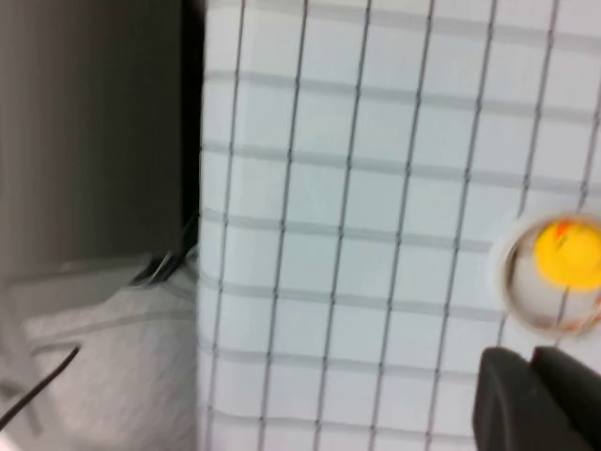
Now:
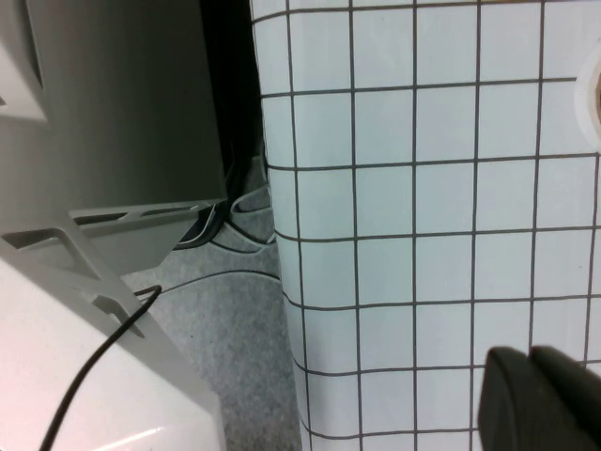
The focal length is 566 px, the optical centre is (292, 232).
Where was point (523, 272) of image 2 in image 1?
[422, 412]
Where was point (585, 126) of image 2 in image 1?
[493, 288]
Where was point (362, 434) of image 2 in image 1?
out of view
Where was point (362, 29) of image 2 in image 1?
[299, 169]
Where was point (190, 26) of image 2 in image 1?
[167, 84]
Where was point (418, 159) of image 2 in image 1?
[337, 293]
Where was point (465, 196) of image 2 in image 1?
[376, 334]
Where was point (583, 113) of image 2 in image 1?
[492, 276]
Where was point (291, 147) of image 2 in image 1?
[219, 265]
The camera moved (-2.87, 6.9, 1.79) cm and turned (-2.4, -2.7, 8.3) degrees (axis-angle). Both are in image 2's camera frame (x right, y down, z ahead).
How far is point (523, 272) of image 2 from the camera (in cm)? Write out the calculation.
Same point in image 1: (422, 412)
Lens distortion: small
Corrected for the turn = (422, 412) rotated by (2.4, 2.7, -8.3) degrees = (472, 366)
Parallax in y = 366 − 272 = 94 px
Pixels from centre = 366 − 232 = 134 px
Depth = (focal length × move down − pixels from centre × move ahead) / parallax = (566 × 6.9 − 134 × 1.79) / 94 = (3905.4 − 239.86) / 94 = 3665.54 / 94 = 39.0 cm
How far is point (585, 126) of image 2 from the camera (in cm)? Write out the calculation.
Same point in image 1: (493, 288)
Lens distortion: small
Corrected for the turn = (493, 288) rotated by (2.4, 2.7, -8.3) degrees = (527, 233)
Parallax in y = 233 − 126 = 107 px
Pixels from centre = 233 − 232 = 1 px
Depth = (focal length × move down − pixels from centre × move ahead) / parallax = (566 × 6.9 − 1 × 1.79) / 107 = (3905.4 − 1.79) / 107 = 3903.61 / 107 = 36.5 cm
